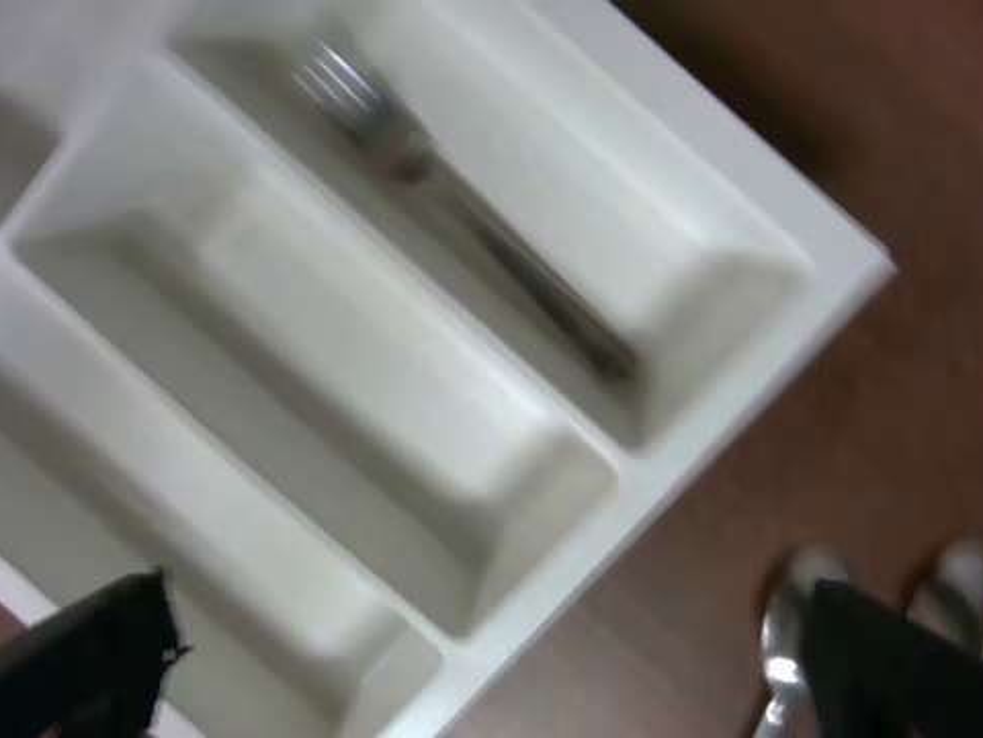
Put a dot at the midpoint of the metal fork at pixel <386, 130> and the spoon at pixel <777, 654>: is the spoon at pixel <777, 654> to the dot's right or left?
Right

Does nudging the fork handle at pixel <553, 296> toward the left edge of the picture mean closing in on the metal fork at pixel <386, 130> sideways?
Yes

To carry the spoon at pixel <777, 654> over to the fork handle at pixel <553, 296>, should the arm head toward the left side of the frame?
Yes

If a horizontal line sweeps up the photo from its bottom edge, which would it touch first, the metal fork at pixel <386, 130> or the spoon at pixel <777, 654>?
The spoon

